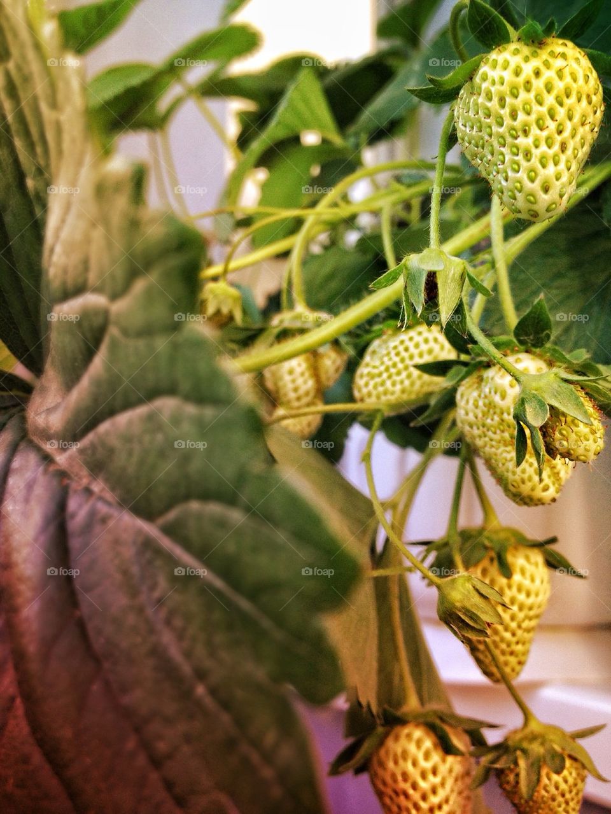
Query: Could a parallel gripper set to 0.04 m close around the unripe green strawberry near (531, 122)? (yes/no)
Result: Yes.
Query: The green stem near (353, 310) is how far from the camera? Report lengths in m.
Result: About 0.200 m.
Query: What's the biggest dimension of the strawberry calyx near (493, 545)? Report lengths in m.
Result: About 0.034 m.
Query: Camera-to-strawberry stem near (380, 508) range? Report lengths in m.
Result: About 0.185 m.
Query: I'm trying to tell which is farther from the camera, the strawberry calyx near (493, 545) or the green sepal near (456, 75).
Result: The strawberry calyx.
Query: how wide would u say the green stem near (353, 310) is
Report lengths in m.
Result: About 0.003 m.
